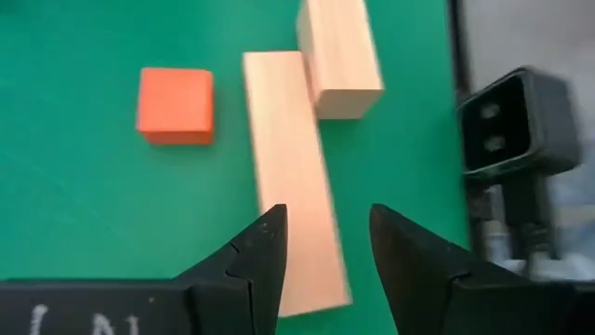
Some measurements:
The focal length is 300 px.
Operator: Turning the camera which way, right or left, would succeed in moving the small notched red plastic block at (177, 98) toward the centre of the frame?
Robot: Left
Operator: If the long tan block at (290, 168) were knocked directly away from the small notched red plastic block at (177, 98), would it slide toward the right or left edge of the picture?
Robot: Right
